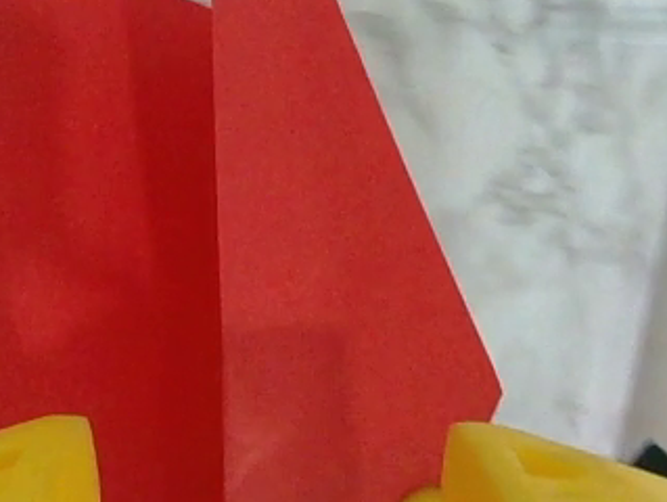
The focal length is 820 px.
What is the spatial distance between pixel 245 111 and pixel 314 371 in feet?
0.148

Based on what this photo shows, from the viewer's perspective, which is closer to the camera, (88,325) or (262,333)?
(262,333)

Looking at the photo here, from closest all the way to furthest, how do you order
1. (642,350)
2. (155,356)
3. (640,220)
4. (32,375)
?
(32,375), (155,356), (640,220), (642,350)

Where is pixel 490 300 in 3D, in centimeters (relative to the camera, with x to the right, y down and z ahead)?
(7.0, 2.2, 37.9)

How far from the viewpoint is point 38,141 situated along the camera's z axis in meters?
0.155

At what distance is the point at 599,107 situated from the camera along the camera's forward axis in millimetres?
477

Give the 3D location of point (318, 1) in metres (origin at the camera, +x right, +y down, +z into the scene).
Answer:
(-0.002, -0.038, 0.123)

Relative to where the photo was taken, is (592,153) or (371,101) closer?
(371,101)

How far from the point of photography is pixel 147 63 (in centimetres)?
17.5

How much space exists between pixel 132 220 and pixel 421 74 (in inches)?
5.69

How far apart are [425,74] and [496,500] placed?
230mm

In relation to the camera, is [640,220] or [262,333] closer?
[262,333]

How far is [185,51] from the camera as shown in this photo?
18.4cm

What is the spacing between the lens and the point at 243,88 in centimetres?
12.3

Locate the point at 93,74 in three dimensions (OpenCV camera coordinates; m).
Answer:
(-0.049, -0.036, 0.163)

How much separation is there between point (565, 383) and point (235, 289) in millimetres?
417

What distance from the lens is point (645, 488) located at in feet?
0.251

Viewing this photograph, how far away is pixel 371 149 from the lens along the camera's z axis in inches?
5.18

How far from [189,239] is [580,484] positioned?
0.421 ft

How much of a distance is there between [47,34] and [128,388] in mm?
78

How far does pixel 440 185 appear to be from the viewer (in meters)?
0.316

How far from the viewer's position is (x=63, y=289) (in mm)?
163

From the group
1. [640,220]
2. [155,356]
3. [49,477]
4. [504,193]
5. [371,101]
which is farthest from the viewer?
[640,220]
